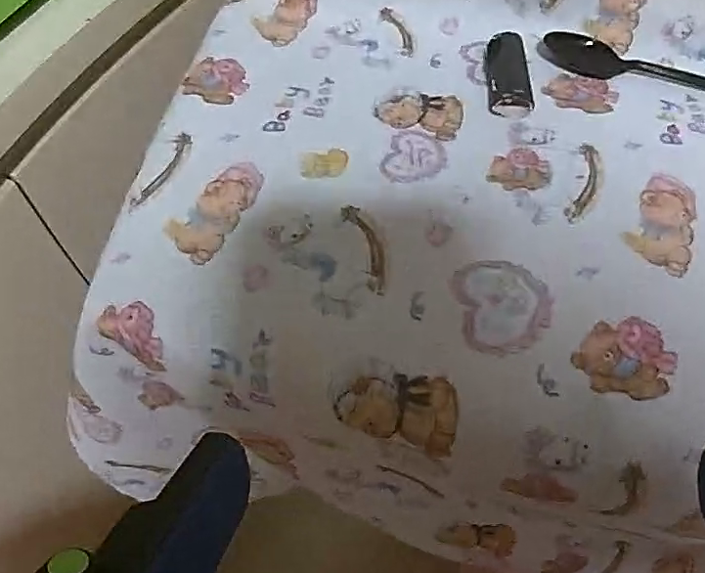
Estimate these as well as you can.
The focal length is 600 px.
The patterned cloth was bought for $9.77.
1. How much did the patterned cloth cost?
It cost $9.77.
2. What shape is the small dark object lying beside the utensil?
It is shaped like a short cylinder.
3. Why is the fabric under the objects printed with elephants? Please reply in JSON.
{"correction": "The fabric is printed with teddy bears, not elephants."}
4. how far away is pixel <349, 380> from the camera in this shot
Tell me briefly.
I'd say 178 mm.
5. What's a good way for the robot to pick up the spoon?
Grip it by the handle.
